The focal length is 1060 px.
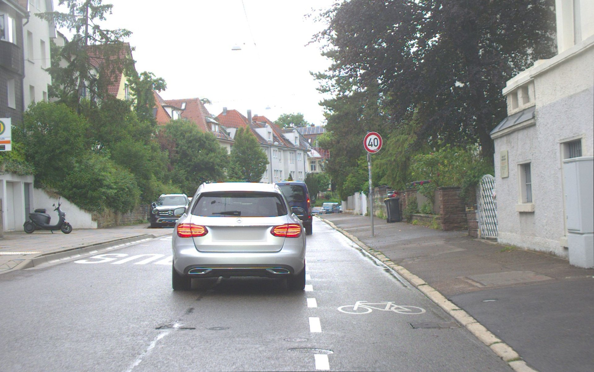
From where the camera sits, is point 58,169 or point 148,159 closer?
point 58,169

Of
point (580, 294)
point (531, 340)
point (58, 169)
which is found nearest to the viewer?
point (531, 340)

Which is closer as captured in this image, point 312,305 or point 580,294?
point 580,294

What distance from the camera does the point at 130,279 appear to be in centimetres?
1602

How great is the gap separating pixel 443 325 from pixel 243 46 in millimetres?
36075

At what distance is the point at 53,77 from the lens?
6143 centimetres

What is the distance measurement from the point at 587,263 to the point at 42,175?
38185 millimetres

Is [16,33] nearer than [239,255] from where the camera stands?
No

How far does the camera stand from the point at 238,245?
12994 millimetres

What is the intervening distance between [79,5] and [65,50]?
9107mm

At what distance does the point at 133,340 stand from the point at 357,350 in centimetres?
203

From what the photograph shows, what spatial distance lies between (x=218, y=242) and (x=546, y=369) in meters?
5.73

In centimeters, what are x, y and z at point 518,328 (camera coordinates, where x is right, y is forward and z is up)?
(210, 999, -136)

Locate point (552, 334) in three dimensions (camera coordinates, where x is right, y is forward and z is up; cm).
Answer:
(229, 941, -134)

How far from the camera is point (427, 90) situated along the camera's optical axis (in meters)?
23.2

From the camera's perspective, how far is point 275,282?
42.7 feet

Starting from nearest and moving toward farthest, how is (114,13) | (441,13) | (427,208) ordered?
(441,13), (427,208), (114,13)

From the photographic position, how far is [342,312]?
11814mm

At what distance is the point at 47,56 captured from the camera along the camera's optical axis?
197 feet

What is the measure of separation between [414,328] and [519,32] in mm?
12395

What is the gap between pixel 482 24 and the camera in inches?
942

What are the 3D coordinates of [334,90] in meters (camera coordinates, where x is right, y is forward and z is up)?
(2.94, 78.39, 6.77)

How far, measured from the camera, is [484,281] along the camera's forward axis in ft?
44.7
